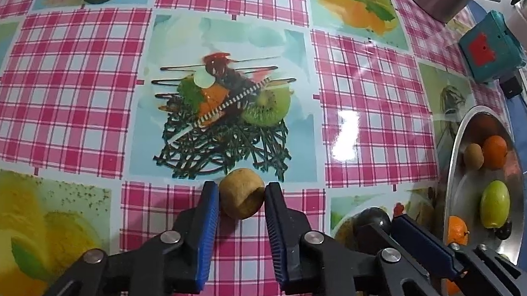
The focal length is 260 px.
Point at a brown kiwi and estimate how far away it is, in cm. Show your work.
Position in the image: (241, 191)
Edge pixels: (240, 168), (244, 219)
Size in the image = sqrt((244 - 240)^2 + (219 - 168)^2) = 51 px
Real size: about 2.6 cm
Depth = focal length * real size / size in the image = 260 * 2.6 / 51 = 13.3 cm
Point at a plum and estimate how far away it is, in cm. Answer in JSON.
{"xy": [371, 219], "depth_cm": 13.2}
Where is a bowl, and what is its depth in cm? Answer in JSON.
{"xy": [456, 157], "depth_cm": 14.1}
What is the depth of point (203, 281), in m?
0.069
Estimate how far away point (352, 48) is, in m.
0.193
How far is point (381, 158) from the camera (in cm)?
16.5
